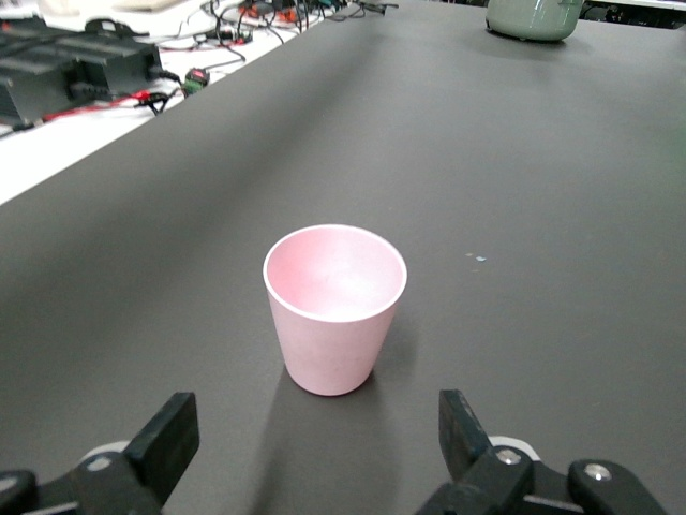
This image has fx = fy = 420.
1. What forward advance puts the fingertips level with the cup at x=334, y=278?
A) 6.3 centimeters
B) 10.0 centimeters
B) 10.0 centimeters
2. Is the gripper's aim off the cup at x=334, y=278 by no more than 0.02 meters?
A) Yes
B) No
B) No
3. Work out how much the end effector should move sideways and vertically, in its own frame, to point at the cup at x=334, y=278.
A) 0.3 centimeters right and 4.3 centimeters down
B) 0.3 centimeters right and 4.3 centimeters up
B) 0.3 centimeters right and 4.3 centimeters up
